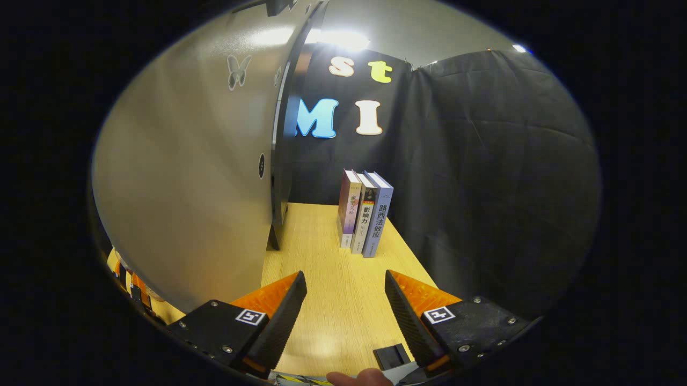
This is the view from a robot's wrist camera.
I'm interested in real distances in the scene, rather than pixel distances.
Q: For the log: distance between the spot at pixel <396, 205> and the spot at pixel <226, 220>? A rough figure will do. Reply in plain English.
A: Somewhere around 923 mm.
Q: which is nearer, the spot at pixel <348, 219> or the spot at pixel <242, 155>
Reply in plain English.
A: I'd say the spot at pixel <242, 155>.
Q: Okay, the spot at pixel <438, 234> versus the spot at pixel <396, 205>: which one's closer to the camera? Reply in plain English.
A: the spot at pixel <438, 234>
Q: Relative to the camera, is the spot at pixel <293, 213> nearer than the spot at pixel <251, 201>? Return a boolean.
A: False
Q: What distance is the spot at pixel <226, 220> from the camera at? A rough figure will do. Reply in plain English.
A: It's roughly 149 mm from the lens.
